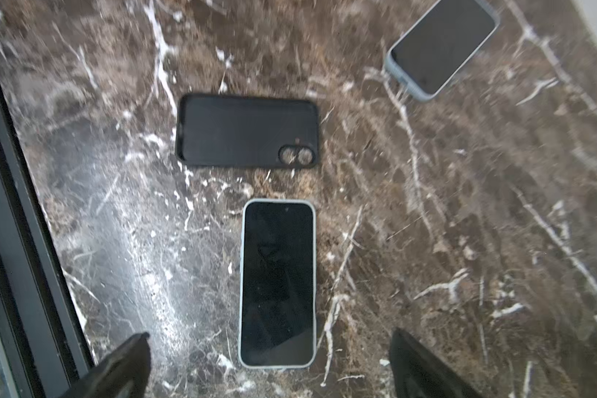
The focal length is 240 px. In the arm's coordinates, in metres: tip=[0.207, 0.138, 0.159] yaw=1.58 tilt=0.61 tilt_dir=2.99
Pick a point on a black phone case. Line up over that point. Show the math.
Black phone case: at (236, 131)
Going straight down, the gripper lands at: (250, 281)
Gap right in the image ≈ -0.016 m
Gap up in the image ≈ 0.145 m
Image right, in the arm's axes = (cos(yaw), sin(yaw)) = (cos(1.58), sin(1.58)) = (-0.009, 1.000)
Image up, in the arm's axes = (-sin(yaw), cos(yaw)) = (-1.000, -0.009)
Move = gap right × image right + gap up × image up = -0.016 × (-0.009, 1.000) + 0.145 × (-1.000, -0.009) = (-0.145, -0.017) m
New position = tip + move = (0.207, 0.138) + (-0.145, -0.017) = (0.062, 0.121) m
Length of the move = √((-0.145)² + (-0.017)²) = 0.146 m
Lined up to begin with (within 0.02 m)? 0.146 ≥ 0.02, so no
